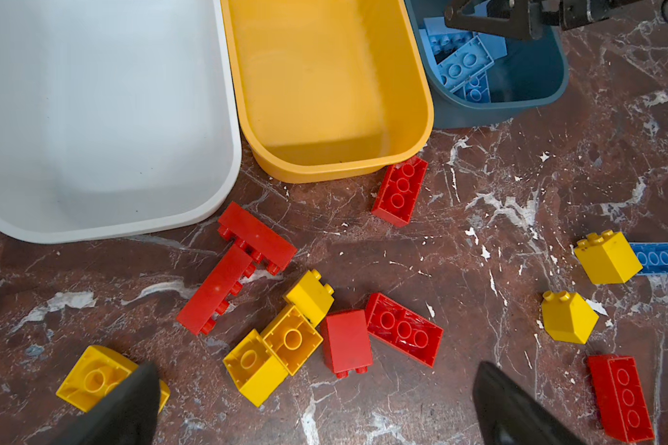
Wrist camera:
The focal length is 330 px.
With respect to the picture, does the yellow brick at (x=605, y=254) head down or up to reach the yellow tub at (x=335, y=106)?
up

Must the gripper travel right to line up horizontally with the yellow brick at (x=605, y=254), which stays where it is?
yes

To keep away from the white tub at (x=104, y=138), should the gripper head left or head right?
right

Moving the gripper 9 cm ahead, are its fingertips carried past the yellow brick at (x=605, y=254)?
no

